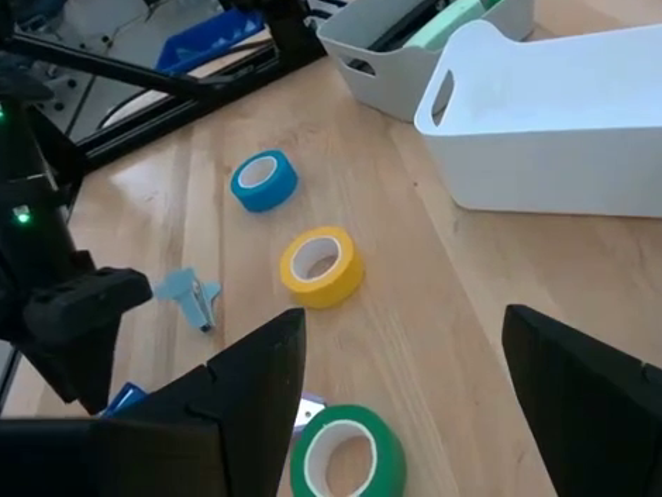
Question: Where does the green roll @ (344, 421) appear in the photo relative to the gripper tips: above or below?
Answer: below

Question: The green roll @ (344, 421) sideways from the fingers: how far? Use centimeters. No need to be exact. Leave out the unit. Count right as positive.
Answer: -2

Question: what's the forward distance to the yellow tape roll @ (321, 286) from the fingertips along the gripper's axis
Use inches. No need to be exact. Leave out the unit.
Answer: 8

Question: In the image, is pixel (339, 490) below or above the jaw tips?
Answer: below

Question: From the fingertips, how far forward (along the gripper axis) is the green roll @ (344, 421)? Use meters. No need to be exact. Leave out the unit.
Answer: 0.11

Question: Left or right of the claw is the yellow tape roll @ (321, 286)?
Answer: left

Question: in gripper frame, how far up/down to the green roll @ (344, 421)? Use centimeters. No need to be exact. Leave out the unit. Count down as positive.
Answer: 13

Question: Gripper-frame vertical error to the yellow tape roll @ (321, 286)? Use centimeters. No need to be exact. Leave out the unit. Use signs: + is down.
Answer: 9

